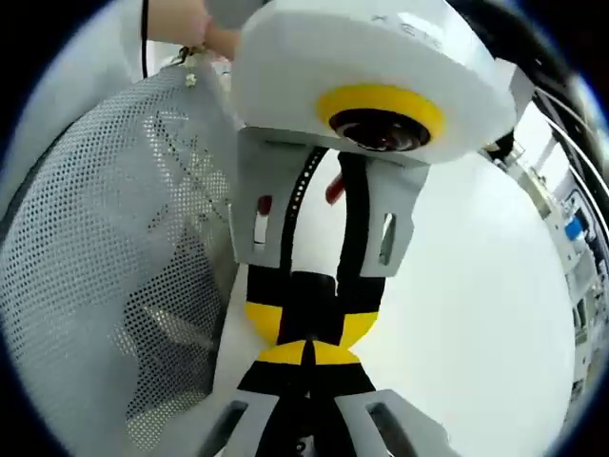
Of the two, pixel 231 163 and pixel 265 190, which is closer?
pixel 265 190

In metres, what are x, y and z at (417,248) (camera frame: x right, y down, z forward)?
(0.128, 0.007, 0.204)

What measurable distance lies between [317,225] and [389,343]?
134 millimetres

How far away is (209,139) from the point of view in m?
0.160

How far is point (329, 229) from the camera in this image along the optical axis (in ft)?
0.668

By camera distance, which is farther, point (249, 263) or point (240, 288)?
point (240, 288)

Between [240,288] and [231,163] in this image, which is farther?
[231,163]

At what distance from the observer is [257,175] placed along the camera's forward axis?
8.4 centimetres

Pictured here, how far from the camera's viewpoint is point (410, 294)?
173 millimetres

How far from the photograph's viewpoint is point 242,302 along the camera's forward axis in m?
0.154

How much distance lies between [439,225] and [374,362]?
0.201 metres

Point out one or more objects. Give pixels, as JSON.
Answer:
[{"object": "mesh panel", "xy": [105, 267]}]

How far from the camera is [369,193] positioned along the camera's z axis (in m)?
0.087

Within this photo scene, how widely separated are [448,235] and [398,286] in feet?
0.417

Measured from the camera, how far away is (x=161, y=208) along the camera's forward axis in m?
0.126

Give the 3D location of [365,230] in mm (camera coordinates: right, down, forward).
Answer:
(30, -6, 96)

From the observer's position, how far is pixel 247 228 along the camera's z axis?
0.099 meters

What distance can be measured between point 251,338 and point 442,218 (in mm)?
282
